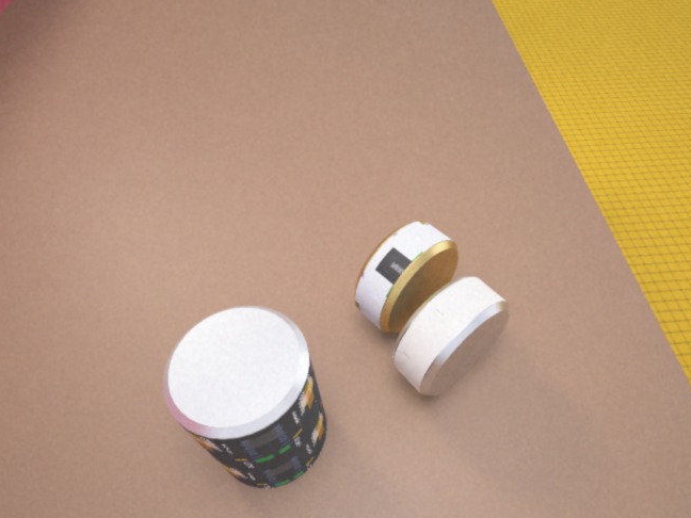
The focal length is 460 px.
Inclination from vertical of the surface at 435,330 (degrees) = 58
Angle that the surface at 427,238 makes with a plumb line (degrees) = 73
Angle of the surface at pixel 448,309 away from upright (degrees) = 78
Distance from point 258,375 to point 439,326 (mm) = 111
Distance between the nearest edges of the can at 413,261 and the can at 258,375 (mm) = 60
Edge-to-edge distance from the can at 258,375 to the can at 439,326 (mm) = 53
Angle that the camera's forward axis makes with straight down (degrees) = 39
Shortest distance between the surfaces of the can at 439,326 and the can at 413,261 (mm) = 19
